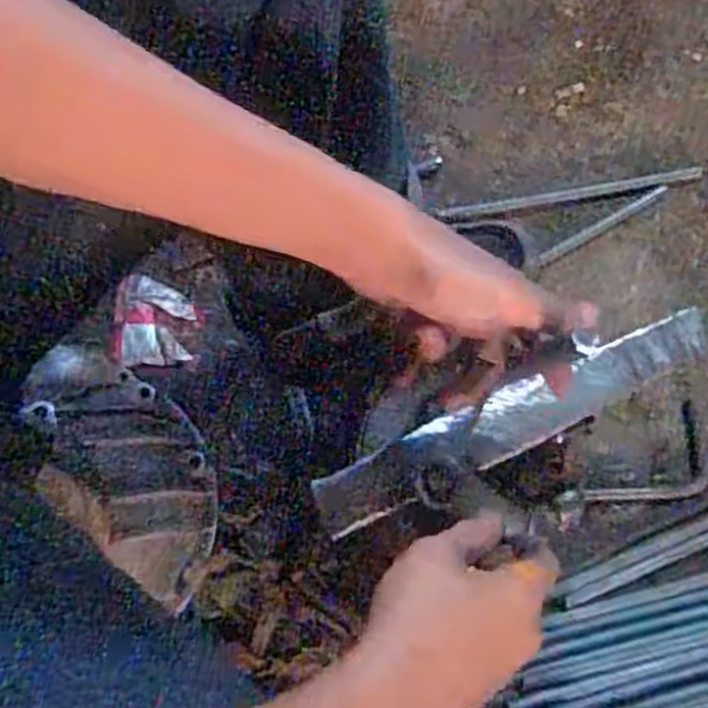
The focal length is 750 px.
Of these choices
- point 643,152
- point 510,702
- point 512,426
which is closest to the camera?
point 512,426

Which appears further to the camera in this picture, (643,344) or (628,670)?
(628,670)

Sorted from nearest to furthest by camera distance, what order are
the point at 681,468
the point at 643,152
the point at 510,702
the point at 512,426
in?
the point at 512,426, the point at 510,702, the point at 681,468, the point at 643,152

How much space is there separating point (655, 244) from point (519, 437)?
51.4 cm

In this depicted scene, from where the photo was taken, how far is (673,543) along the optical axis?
0.820m

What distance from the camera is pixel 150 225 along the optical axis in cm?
39.0

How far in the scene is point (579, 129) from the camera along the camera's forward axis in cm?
93.8

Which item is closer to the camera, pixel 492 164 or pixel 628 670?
pixel 628 670

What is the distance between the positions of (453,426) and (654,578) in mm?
463

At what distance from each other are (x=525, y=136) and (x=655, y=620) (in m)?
0.594

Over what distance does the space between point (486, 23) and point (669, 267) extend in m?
0.406

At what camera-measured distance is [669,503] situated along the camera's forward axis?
830 mm

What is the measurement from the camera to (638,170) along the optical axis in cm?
91.6

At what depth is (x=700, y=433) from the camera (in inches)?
33.50

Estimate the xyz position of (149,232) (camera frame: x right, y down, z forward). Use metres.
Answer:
(-0.104, -0.062, 0.392)

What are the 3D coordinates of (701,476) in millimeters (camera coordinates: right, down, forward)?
(402, 143, 836)

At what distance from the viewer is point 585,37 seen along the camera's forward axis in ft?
3.239

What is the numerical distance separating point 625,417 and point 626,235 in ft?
0.743

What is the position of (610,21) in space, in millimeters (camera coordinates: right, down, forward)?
(344, -445, 987)

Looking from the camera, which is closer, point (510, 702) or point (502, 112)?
point (510, 702)

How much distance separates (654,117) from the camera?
0.950 m

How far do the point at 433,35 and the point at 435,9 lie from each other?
0.045 m

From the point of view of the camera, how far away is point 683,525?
32.44 inches
